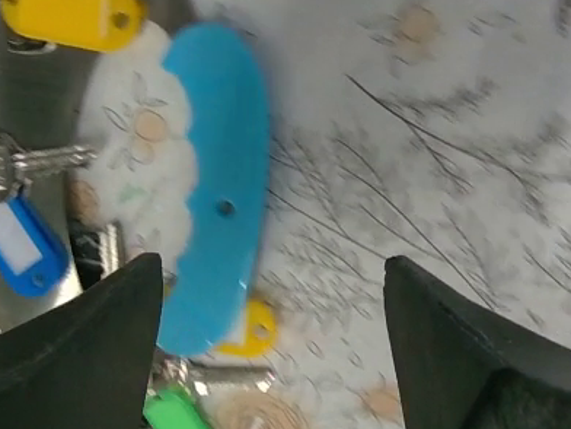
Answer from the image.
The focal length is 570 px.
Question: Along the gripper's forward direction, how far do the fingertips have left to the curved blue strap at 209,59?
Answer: 6.5 centimeters.

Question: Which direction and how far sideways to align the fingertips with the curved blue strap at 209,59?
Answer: Left 2.0 centimeters.

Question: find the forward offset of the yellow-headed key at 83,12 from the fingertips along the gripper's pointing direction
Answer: 7.9 centimeters.

